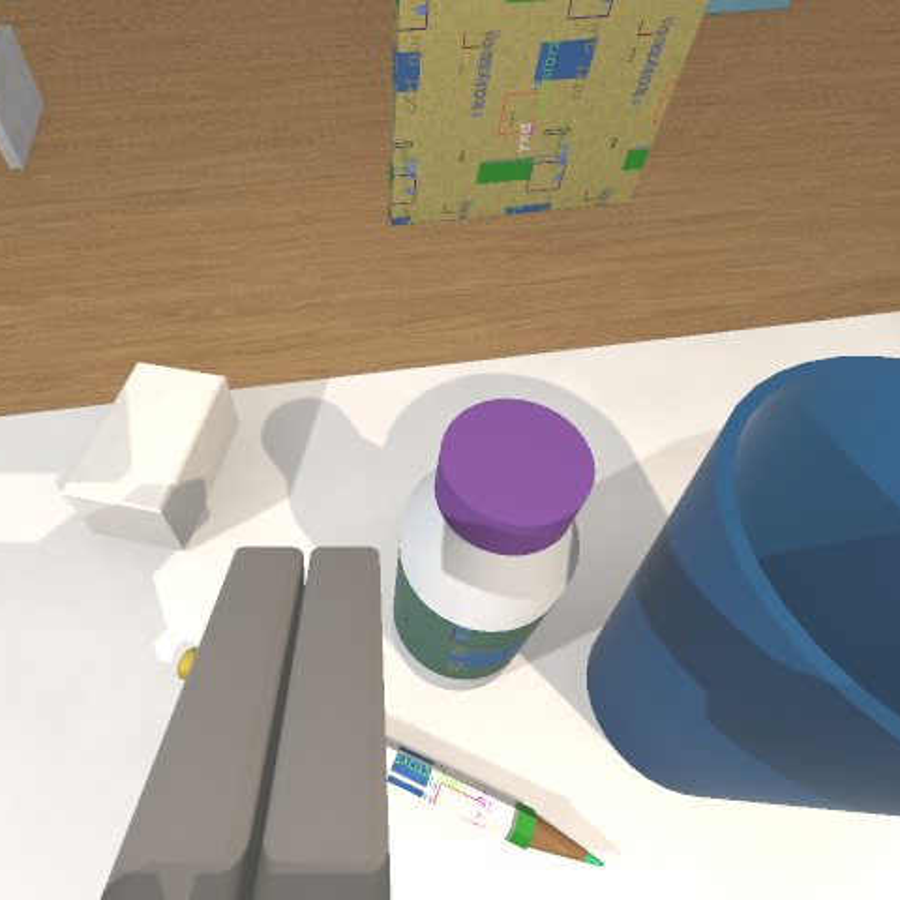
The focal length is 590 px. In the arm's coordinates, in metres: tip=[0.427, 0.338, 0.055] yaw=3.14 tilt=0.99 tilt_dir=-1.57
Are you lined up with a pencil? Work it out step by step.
Pencil: pixel (465, 797)
Going straight down, the gripper lands at: (337, 711)
Error right in the picture ≈ 0.036 m
Error up in the picture ≈ -0.024 m
Picture right, in the arm's axes = (cos(yaw), sin(yaw)) = (cos(3.14), sin(3.14)) = (-1.000, 0.002)
Picture up, in the arm's axes = (-sin(yaw), cos(yaw)) = (-0.002, -1.000)
Move = error right × picture right + error up × picture up = 0.036 × (-1.000, 0.002) + (-0.024) × (-0.002, -1.000) = (-0.036, 0.024) m
Goal = tip + move = (0.427, 0.338) + (-0.036, 0.024) = (0.391, 0.362) m
Distance to move = √((-0.036)² + 0.024²) = 0.043 m
Lined up (within 0.02 m)? 0.043 ≥ 0.02, so no
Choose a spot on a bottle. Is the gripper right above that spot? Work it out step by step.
Bottle: pixel (488, 540)
Going straight down, the gripper lands at: (337, 711)
Error right in the picture ≈ 0.033 m
Error up in the picture ≈ 0.014 m
Picture right, in the arm's axes = (cos(yaw), sin(yaw)) = (cos(3.14), sin(3.14)) = (-1.000, 0.002)
Picture up, in the arm's axes = (-sin(yaw), cos(yaw)) = (-0.002, -1.000)
Move = error right × picture right + error up × picture up = 0.033 × (-1.000, 0.002) + 0.014 × (-0.002, -1.000) = (-0.033, -0.014) m
Goal = tip + move = (0.427, 0.338) + (-0.033, -0.014) = (0.394, 0.324) m
Distance to move = √((-0.033)² + (-0.014)²) = 0.036 m
Lined up (within 0.02 m)? 0.036 ≥ 0.02, so no
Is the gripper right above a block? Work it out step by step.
Block: pixel (154, 456)
Going straight down, the gripper lands at: (337, 711)
Error right in the picture ≈ -0.064 m
Error up in the picture ≈ 0.076 m
Picture right, in the arm's axes = (cos(yaw), sin(yaw)) = (cos(3.14), sin(3.14)) = (-1.000, 0.002)
Picture up, in the arm's axes = (-sin(yaw), cos(yaw)) = (-0.002, -1.000)
Move = error right × picture right + error up × picture up = -0.064 × (-1.000, 0.002) + 0.076 × (-0.002, -1.000) = (0.064, -0.076) m
Goal = tip + move = (0.427, 0.338) + (0.064, -0.076) = (0.491, 0.262) m
Distance to move = √(0.064² + (-0.076)²) = 0.099 m
Lined up (within 0.02 m)? 0.099 ≥ 0.02, so no
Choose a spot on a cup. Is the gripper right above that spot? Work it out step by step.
Cup: pixel (848, 574)
Going straight down, the gripper lands at: (337, 711)
Error right in the picture ≈ 0.133 m
Error up in the picture ≈ 0.023 m
Picture right, in the arm's axes = (cos(yaw), sin(yaw)) = (cos(3.14), sin(3.14)) = (-1.000, 0.002)
Picture up, in the arm's axes = (-sin(yaw), cos(yaw)) = (-0.002, -1.000)
Move = error right × picture right + error up × picture up = 0.133 × (-1.000, 0.002) + 0.023 × (-0.002, -1.000) = (-0.133, -0.023) m
Goal = tip + move = (0.427, 0.338) + (-0.133, -0.023) = (0.294, 0.315) m
Distance to move = √((-0.133)² + (-0.023)²) = 0.135 m
Lined up (within 0.02 m)? 0.135 ≥ 0.02, so no
